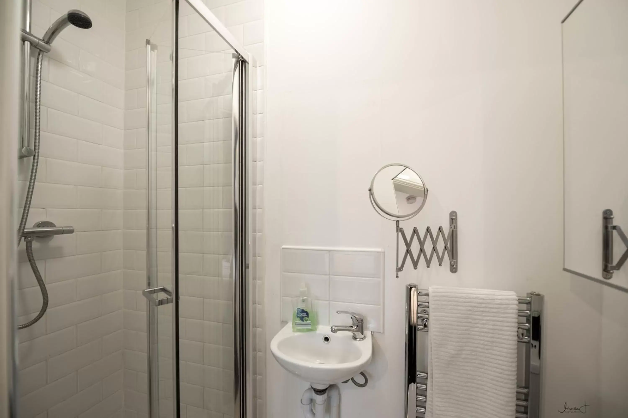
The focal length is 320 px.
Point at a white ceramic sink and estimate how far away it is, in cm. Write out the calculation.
Position in the image: (321, 354)
Endpoints: (270, 350), (370, 359)
Span in the image = sqrt((370 - 270)**2 + (359 - 350)**2) = 100 px
Actual span ~ 35.7 cm
Distance = focal length * actual span / span in the image = 320 * 35.7 / 100 = 114.2 cm
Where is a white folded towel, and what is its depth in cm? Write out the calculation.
Position in the image: (472, 352)
Endpoints: (471, 288), (472, 417)
Span in the image = sqrt((472 - 471)**2 + (417 - 288)**2) = 129 px
Actual span ~ 41.7 cm
Distance = focal length * actual span / span in the image = 320 * 41.7 / 129 = 103.4 cm
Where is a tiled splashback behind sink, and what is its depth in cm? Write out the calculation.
Position in the image: (335, 283)
Endpoints: (281, 269), (383, 295)
Span in the image = sqrt((383 - 281)**2 + (295 - 269)**2) = 105 px
Actual span ~ 40.2 cm
Distance = focal length * actual span / span in the image = 320 * 40.2 / 105 = 122.5 cm
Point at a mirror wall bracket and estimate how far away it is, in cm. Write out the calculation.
Position in the image: (430, 246)
Endpoints: (397, 253), (457, 239)
Span in the image = sqrt((457 - 397)**2 + (253 - 239)**2) = 62 px
Actual span ~ 21.8 cm
Distance = focal length * actual span / span in the image = 320 * 21.8 / 62 = 112.5 cm
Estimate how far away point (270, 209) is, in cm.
132.9
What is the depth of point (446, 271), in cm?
115.4
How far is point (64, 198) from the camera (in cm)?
124.5
